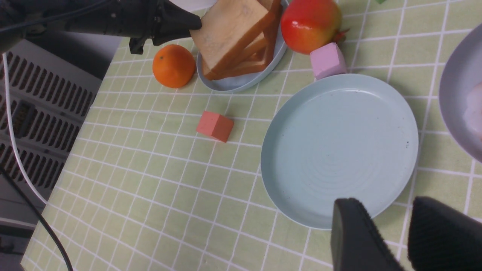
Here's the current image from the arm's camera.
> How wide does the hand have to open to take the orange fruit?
about 75 millimeters
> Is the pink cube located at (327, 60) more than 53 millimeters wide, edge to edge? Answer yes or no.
no
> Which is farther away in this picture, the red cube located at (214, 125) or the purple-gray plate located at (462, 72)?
the red cube
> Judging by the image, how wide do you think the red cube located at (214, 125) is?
about 49 millimeters
